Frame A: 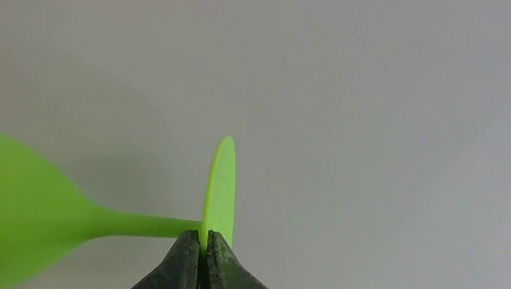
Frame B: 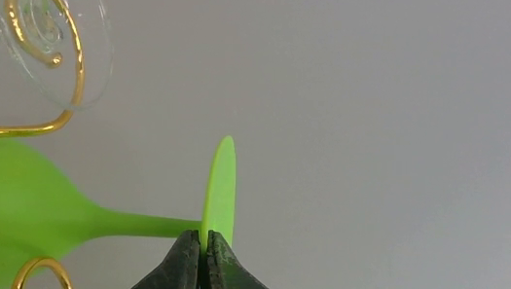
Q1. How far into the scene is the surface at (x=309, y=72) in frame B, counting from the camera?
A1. 33.6 centimeters

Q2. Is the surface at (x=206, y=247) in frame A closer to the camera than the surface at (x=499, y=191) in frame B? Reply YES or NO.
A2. YES

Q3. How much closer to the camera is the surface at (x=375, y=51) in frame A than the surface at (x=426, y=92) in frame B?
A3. 7.8 centimeters

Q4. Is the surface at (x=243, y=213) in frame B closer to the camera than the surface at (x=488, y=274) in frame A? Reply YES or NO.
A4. NO

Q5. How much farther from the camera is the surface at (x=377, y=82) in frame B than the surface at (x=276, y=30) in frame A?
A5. 8.2 centimeters

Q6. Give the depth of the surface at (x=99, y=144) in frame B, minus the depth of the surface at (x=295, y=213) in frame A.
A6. 9.8 centimeters

